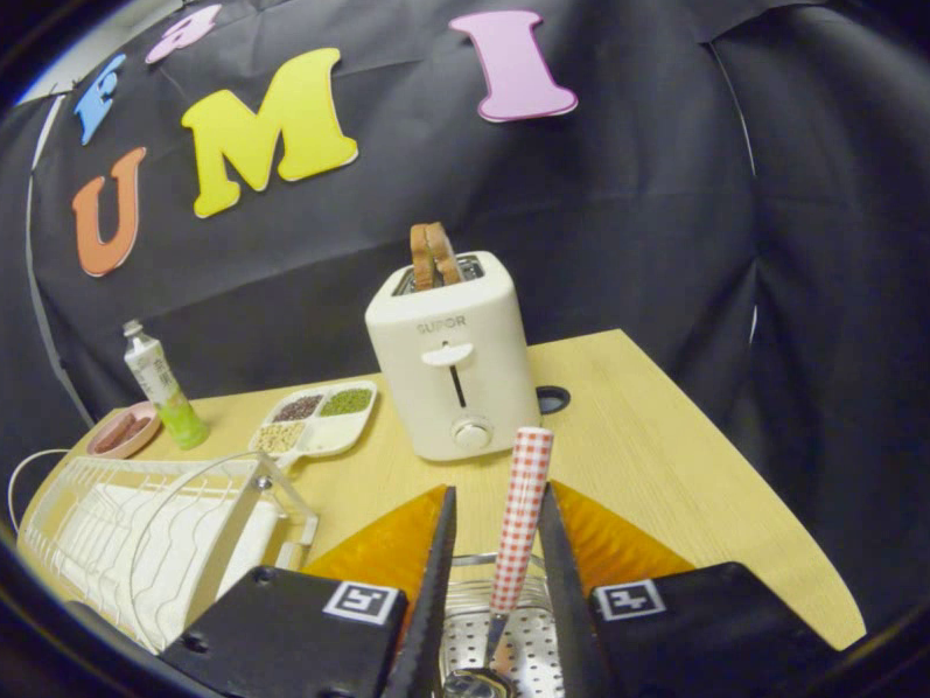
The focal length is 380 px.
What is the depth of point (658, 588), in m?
0.061
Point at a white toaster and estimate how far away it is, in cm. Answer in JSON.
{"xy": [445, 329], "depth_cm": 24.8}
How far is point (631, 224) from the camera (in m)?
0.547
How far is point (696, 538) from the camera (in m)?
0.180
